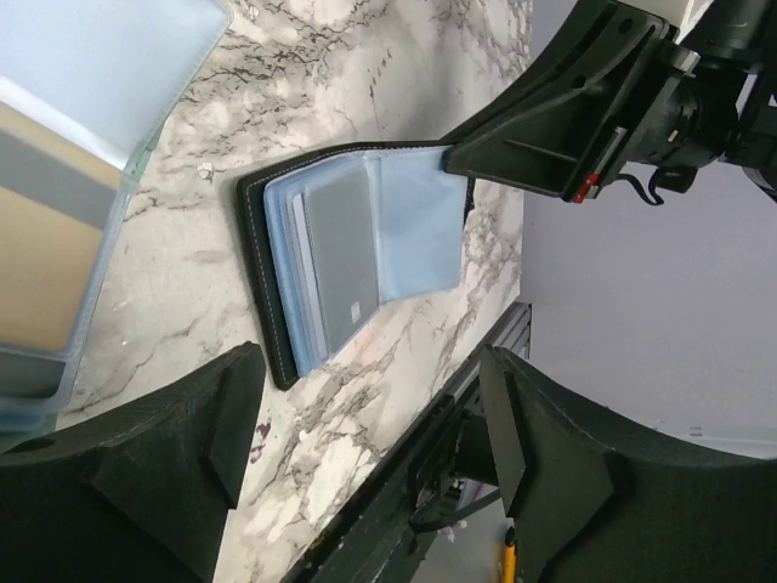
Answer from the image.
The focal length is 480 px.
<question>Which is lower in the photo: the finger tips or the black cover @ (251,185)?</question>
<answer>the finger tips</answer>
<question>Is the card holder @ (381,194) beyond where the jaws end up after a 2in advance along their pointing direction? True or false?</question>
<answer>true</answer>
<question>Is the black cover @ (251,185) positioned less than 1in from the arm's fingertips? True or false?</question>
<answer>false</answer>
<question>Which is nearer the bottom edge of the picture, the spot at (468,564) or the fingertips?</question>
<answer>the spot at (468,564)</answer>
